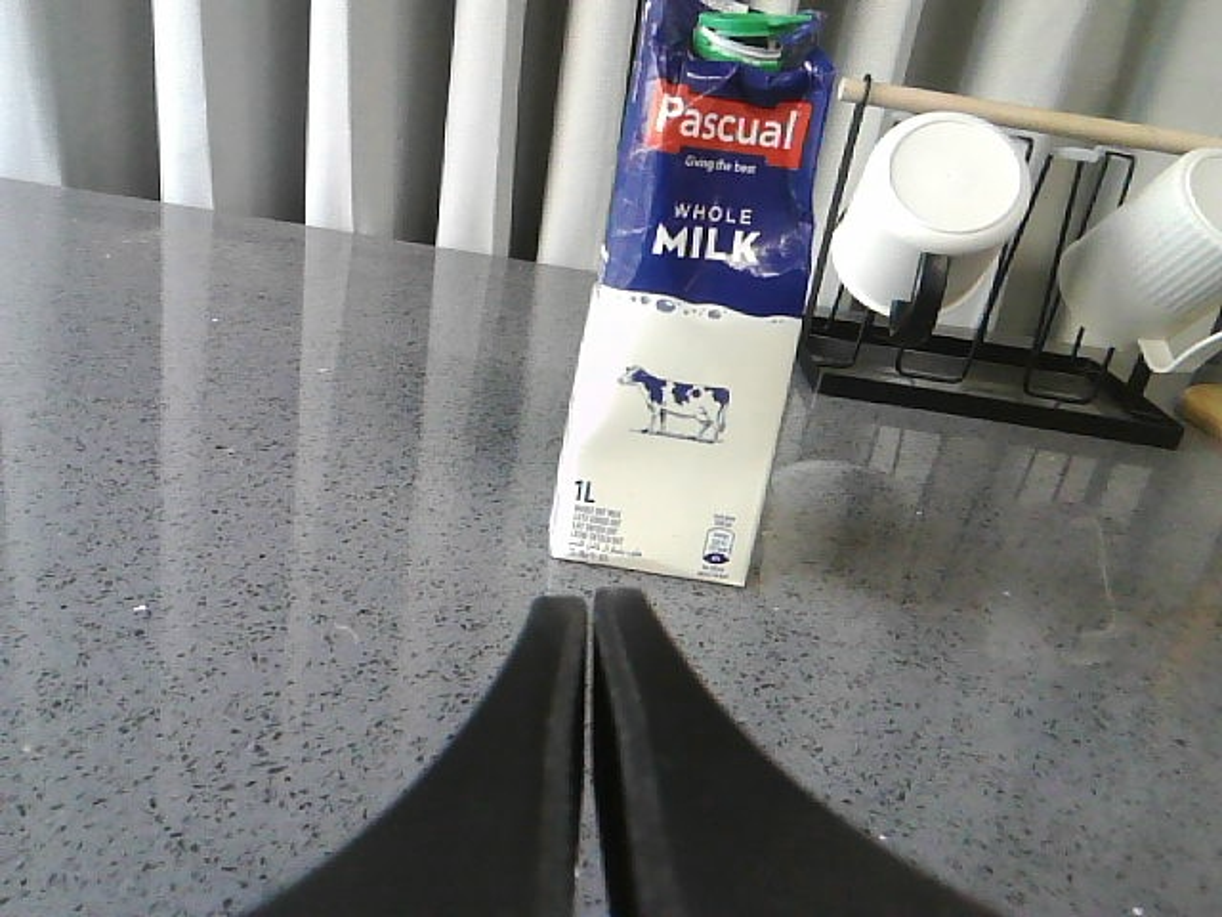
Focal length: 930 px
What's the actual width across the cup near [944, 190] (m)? approx. 0.085 meters
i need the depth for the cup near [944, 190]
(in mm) approx. 502 millimeters
